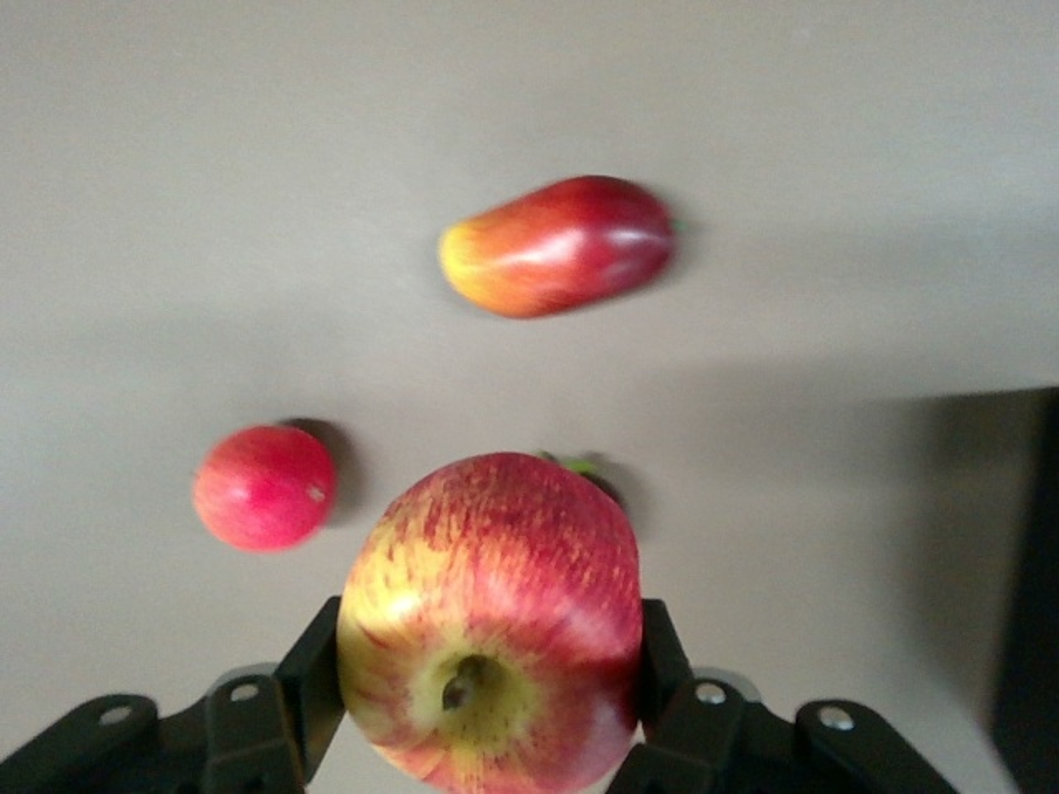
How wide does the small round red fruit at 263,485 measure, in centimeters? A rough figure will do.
8 cm

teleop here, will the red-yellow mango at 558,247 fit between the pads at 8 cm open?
yes

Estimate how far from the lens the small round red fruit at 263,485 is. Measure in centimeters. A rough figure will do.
36 cm

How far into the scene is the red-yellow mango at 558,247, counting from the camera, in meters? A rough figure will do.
0.31 m

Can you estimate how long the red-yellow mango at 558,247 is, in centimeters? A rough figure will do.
12 cm

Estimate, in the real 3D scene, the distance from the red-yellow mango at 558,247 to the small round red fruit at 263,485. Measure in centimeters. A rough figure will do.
21 cm

